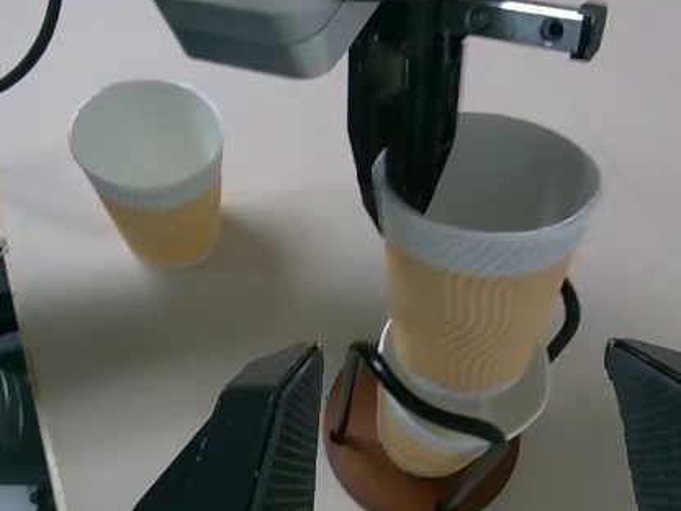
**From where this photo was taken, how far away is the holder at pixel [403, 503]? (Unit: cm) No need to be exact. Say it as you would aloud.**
Thirty-one centimetres.

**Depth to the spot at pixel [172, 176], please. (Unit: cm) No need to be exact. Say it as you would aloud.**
Forty centimetres.

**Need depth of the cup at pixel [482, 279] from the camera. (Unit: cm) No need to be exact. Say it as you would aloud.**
Nineteen centimetres.

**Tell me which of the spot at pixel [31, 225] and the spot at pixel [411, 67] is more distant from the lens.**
The spot at pixel [31, 225].

